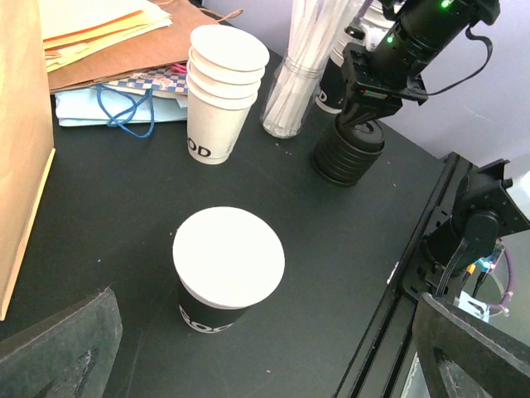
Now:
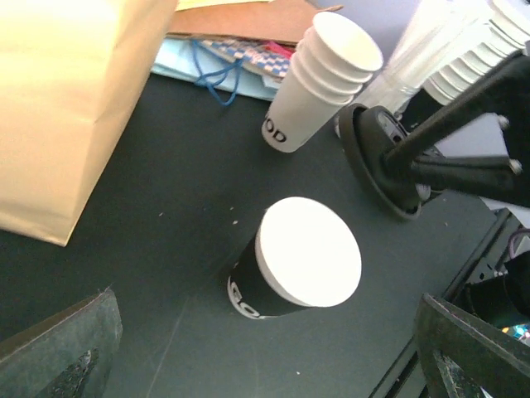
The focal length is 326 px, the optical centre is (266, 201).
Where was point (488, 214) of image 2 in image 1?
[435, 163]
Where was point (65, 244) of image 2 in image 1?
[2, 318]
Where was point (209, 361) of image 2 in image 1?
[175, 386]
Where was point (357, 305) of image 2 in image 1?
[317, 289]
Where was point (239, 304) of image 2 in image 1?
[191, 324]
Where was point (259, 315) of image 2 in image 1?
[212, 329]
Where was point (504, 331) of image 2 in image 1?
[471, 269]
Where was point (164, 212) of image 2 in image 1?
[102, 257]
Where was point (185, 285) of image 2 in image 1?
[136, 321]
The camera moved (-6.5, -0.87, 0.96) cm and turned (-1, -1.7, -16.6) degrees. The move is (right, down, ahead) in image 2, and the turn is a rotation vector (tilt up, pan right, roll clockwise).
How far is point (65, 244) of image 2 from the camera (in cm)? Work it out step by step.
In image 1: (2, 318)
Lens distortion: small
With the camera's turn undone = (2, 318) rotated by (1, 1.7, 16.6) degrees = (-2, 233)
Parallax in x = -2 - 65 = -67 px
Pixels from centre = -2 - 266 = -268 px
Depth = (focal length * move right - pixels from centre * move ahead) / parallax = (326 * (-6.5) - (-268) * 0.96) / (-67) = (-2119 - (-257.28)) / (-67) = -1861.72 / (-67) = 27.8 cm
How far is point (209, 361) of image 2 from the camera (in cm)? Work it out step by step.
In image 1: (175, 386)
Lens distortion: small
With the camera's turn undone = (175, 386) rotated by (1, 1.7, 16.6) degrees = (139, 345)
Parallax in x = 139 - 209 = -70 px
Pixels from centre = 139 - 266 = -127 px
Depth = (focal length * move right - pixels from centre * move ahead) / parallax = (326 * (-6.5) - (-127) * 0.96) / (-70) = (-2119 - (-121.92)) / (-70) = -1997.08 / (-70) = 28.5 cm
